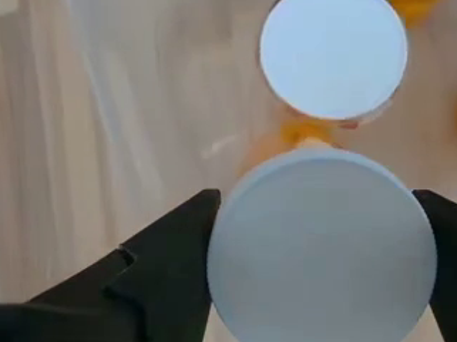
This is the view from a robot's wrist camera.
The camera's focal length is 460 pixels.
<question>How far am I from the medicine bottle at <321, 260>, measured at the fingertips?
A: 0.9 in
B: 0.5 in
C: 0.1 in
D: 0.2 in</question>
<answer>A</answer>
